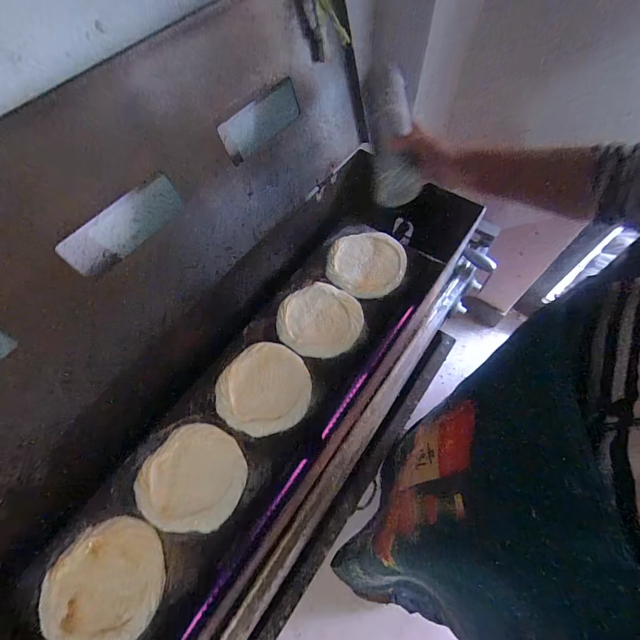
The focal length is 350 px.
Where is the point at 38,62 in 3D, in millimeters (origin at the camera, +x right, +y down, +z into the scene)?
(-247, -226, 306)

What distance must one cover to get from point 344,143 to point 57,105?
462 mm

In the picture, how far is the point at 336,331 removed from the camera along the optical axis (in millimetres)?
591

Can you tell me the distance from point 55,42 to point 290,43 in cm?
31.6

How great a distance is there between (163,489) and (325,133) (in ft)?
2.03

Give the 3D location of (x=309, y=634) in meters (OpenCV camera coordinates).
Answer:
(-0.031, 0.946, 1.051)

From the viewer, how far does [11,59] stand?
0.963 feet

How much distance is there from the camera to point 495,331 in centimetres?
149.0

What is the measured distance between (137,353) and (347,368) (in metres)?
0.40

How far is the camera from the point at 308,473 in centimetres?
62.8

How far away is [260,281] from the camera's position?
59.9 centimetres

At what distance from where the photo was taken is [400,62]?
616 mm

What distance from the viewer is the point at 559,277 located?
1287 millimetres

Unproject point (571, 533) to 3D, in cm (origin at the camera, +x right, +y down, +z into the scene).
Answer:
(14.5, 12.3, 20.1)

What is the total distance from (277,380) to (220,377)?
0.09 meters

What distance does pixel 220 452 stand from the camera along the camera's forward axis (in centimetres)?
49.9

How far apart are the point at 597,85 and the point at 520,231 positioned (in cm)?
42.6

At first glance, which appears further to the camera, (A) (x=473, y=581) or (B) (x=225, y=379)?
(B) (x=225, y=379)

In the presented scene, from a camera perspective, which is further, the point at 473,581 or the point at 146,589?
the point at 146,589

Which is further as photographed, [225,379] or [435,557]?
[225,379]

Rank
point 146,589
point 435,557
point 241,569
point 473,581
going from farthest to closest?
point 241,569
point 146,589
point 435,557
point 473,581

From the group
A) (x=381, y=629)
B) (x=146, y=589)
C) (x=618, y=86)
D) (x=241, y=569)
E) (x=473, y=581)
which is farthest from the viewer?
(x=381, y=629)

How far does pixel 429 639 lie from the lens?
108.2 centimetres
